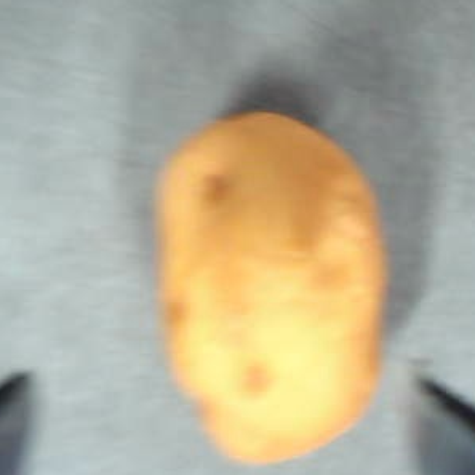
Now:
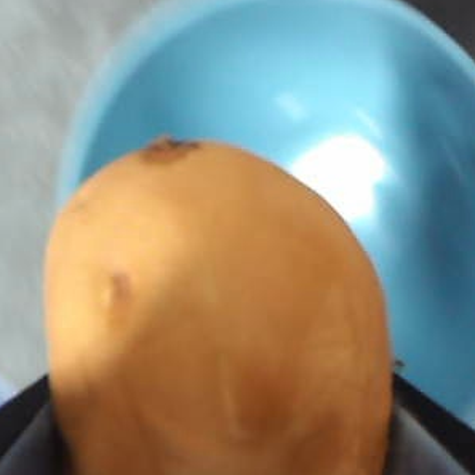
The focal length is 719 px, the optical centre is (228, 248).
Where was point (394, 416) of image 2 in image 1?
on the gripper
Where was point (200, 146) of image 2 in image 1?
moved
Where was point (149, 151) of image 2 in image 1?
moved
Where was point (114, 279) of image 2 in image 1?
moved
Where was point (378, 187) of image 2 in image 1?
out of view
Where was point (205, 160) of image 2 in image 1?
moved
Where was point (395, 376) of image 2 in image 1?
on the gripper
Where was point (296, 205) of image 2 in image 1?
moved
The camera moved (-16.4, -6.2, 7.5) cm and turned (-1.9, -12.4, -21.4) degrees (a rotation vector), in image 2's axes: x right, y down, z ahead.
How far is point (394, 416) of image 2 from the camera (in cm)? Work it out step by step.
Match in image 1: it moves with the camera, so can't triangulate
Depth: about 11.5 cm
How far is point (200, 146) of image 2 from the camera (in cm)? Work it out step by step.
Match in image 1: it moved, so can't triangulate
Depth: about 10.8 cm
